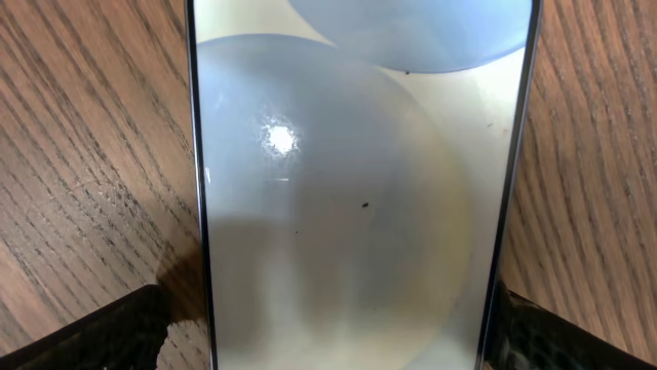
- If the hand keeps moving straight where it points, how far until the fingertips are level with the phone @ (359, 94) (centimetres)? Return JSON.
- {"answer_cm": 0.6}
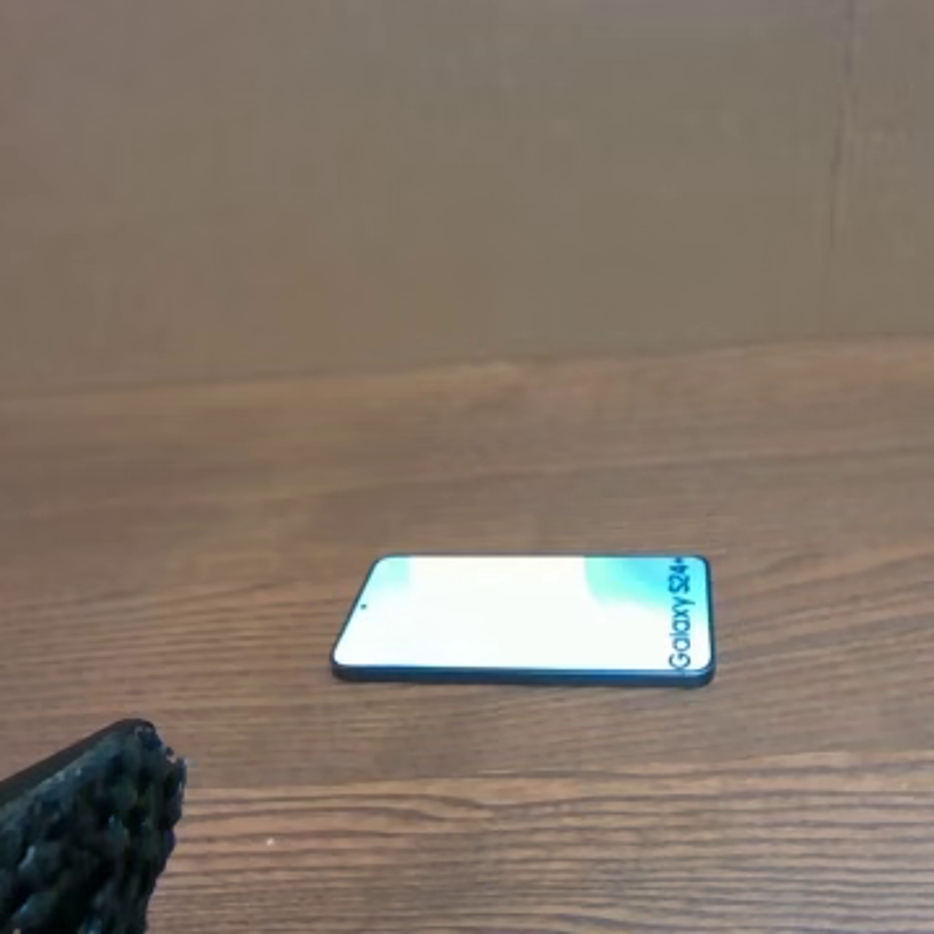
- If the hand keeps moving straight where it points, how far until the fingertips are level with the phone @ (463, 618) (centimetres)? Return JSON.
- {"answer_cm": 23.2}
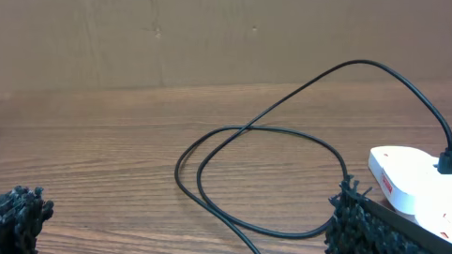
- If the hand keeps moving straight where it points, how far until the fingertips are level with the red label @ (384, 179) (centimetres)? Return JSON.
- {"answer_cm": 16.5}
